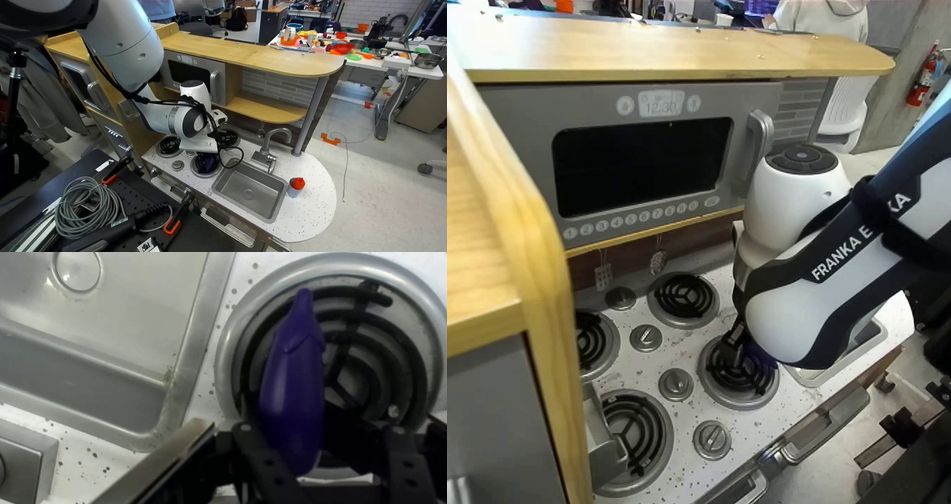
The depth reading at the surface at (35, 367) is 23.9 cm.
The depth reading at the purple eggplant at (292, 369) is 13.3 cm.
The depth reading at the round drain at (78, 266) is 25.0 cm.
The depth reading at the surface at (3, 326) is 26.6 cm.
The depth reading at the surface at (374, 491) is 8.9 cm.
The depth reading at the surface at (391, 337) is 15.8 cm.
